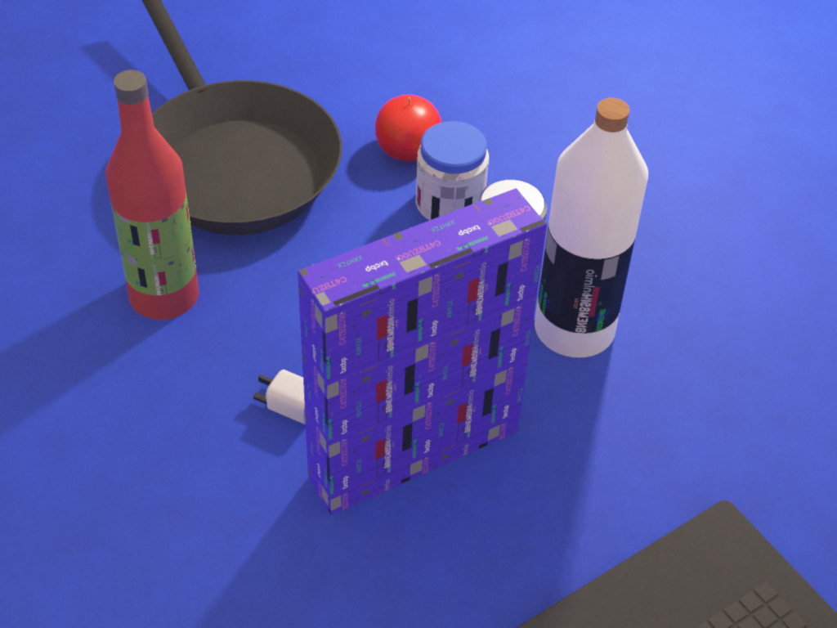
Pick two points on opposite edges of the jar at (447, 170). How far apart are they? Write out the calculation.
Physical span: about 7.7 cm
Endpoints: (416, 169), (486, 172)
Span in the image = sqrt((486 - 416)^2 + (172 - 169)^2) = 70 px
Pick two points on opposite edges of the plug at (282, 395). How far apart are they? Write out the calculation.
Physical span: about 4.1 cm
Endpoints: (277, 411), (292, 373)
Span in the image = sqrt((292 - 277)^2 + (411 - 373)^2) = 41 px
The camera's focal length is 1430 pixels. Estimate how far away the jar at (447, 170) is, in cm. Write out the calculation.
Distance from the camera = focal length * physical span / span in the image = 1430 * 7.7 / 70 = 157.3 cm
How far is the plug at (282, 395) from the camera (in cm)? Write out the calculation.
Distance from the camera = focal length * physical span / span in the image = 1430 * 4.1 / 41 = 143.0 cm
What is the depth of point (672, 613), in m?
1.315
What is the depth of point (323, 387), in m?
1.243
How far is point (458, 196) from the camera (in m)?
1.601
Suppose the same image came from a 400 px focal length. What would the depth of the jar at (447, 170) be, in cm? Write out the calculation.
Distance from the camera = focal length * physical span / span in the image = 400 * 7.7 / 70 = 44.0 cm
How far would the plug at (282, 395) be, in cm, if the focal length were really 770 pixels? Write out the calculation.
Distance from the camera = focal length * physical span / span in the image = 770 * 4.1 / 41 = 77.0 cm
